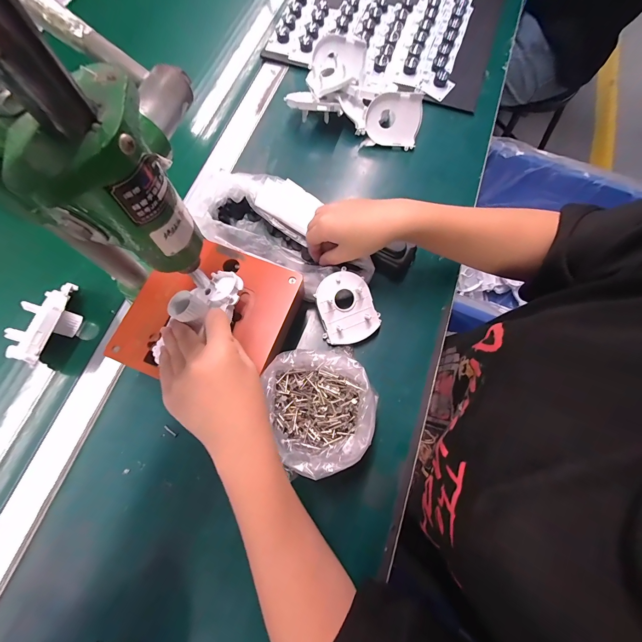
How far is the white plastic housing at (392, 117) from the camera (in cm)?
45.5
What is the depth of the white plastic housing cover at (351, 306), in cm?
36.7
